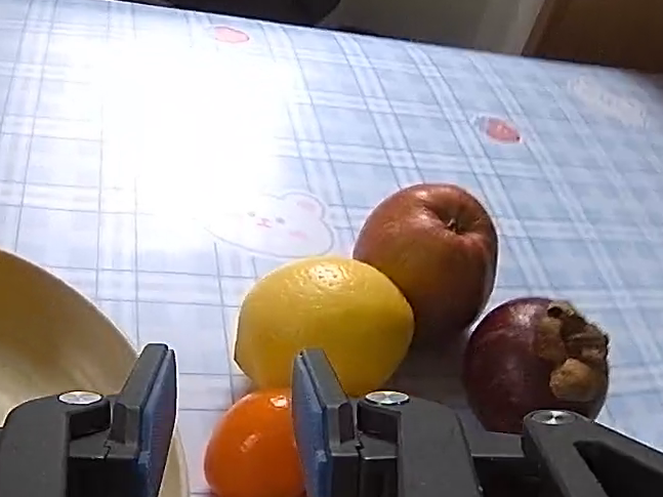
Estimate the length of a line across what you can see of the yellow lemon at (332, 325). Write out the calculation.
Physical size ≈ 6.1 cm
Edges: (240, 316), (412, 333)
Size in pixels = √((412 - 240)² + (333 - 316)²) = 173 px
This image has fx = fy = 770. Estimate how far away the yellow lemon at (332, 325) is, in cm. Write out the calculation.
Depth = focal length · physical size / size in pixels = 770 · 6.1 / 173 = 27.2 cm
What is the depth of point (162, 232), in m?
0.336
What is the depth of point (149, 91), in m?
0.418
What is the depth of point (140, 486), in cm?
9.8
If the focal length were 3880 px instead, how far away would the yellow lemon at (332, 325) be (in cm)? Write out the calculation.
Depth = focal length · physical size / size in pixels = 3880 · 6.1 / 173 = 136.8 cm
